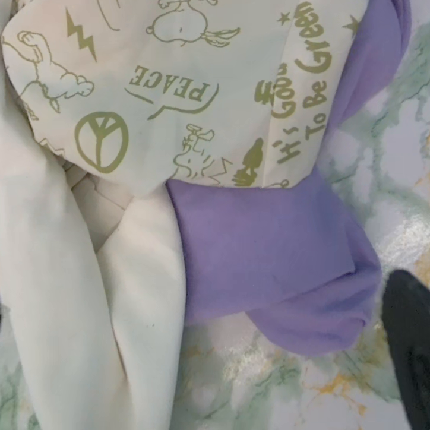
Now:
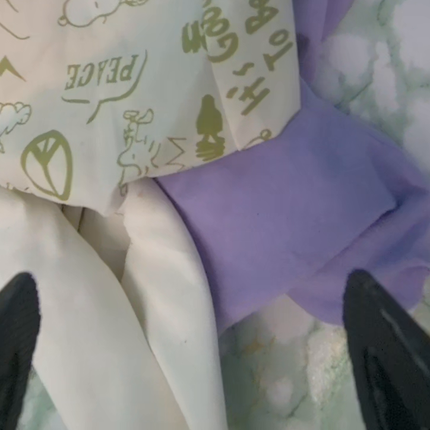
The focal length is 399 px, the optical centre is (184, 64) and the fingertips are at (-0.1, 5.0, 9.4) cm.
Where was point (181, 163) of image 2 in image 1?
[218, 180]
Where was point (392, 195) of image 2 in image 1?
[354, 263]
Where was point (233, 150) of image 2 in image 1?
[257, 185]
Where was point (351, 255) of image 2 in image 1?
[315, 295]
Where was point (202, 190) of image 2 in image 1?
[208, 207]
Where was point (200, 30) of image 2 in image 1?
[271, 90]
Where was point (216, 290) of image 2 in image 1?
[190, 291]
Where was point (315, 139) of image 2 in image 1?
[313, 200]
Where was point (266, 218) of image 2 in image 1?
[259, 246]
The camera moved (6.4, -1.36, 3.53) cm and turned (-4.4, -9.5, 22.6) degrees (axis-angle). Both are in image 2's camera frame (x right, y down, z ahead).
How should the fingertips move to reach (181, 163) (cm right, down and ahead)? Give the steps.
Match in image 1: (218, 180)
Lens distortion: small
Corrected for the turn = (218, 180) rotated by (4.4, 9.5, -22.6) degrees = (321, 116)
Shift in x = 321 - 181 = 140 px
Pixels from centre = 321 - 184 = 137 px
Depth = (focal length * move right - pixels from centre * move ahead) / shift = (399 * 6.4 - 137 * 3.53) / 140 = (2553.6 - 483.61) / 140 = 2069.99 / 140 = 14.8 cm
Right of the camera ≈ -0.1 cm
Down from the camera ≈ 3.5 cm
Offset = (right, down, depth) - fingertips = (-0.1, 3.5, 14.8) - (-0.1, 5.0, 9.4) = (0.0, -1.5, 5.4) cm
Between the fingers? no
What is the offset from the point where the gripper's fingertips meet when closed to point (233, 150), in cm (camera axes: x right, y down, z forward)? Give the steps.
Match in image 1: (257, 185)
Lens distortion: small
Corrected for the turn = (257, 185) rotated by (4.4, 9.5, -22.6) degrees = (362, 107)
Shift in x = 362 - 233 = 129 px
Pixels from centre = 362 - 184 = 178 px
Depth = (focal length * move right - pixels from centre * move ahead) / shift = (399 * 6.4 - 178 * 3.53) / 129 = (2553.6 - 628.34) / 129 = 1925.26 / 129 = 14.9 cm
Right of the camera ≈ 1.8 cm
Down from the camera ≈ 3.0 cm
Offset = (right, down, depth) - fingertips = (1.8, 3.0, 14.9) - (-0.1, 5.0, 9.4) = (1.9, -2.0, 5.5) cm
Between the fingers? no
